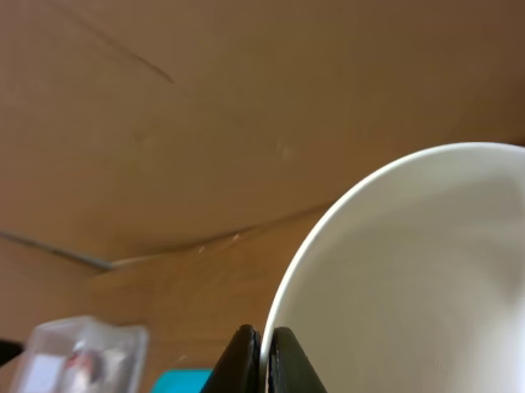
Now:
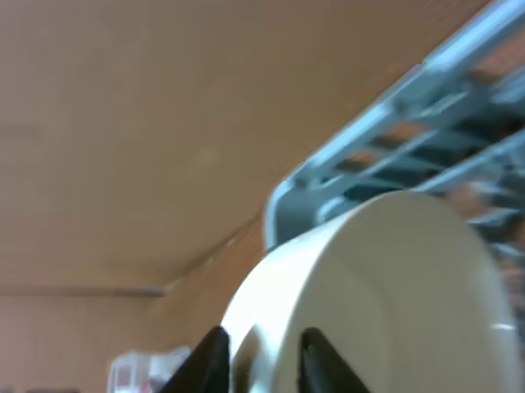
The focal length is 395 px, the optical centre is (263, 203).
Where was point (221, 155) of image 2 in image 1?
[297, 156]
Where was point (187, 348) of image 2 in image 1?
[145, 331]
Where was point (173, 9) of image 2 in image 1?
[373, 23]
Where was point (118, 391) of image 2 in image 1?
[41, 355]
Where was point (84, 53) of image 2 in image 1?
[270, 26]
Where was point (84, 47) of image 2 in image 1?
[275, 21]
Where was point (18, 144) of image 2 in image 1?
[132, 79]
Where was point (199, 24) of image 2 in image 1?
[381, 44]
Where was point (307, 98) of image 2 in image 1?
[407, 135]
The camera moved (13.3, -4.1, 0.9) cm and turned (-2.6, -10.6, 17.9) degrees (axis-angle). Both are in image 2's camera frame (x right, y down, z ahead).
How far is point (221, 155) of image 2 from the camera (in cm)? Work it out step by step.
Same point in image 1: (297, 156)
Lens distortion: small
Corrected for the turn = (297, 156) rotated by (2.6, 10.6, -17.9) degrees = (352, 116)
Shift in x = 352 − 221 = 131 px
Pixels from centre = 352 − 263 = 89 px
Depth = (focal length × move right − pixels from centre × move ahead) / shift = (395 × 13.3 − 89 × 0.9) / 131 = (5253.5 − 80.1) / 131 = 5173.4 / 131 = 39.5 cm
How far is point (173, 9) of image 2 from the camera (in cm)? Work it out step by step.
Same point in image 1: (373, 23)
Lens distortion: small
Corrected for the turn = (373, 23) rotated by (2.6, 10.6, -17.9) degrees = (389, -50)
Shift in x = 389 − 173 = 216 px
Pixels from centre = 389 − 263 = 126 px
Depth = (focal length × move right − pixels from centre × move ahead) / shift = (395 × 13.3 − 126 × 0.9) / 216 = (5253.5 − 113.4) / 216 = 5140.1 / 216 = 23.8 cm
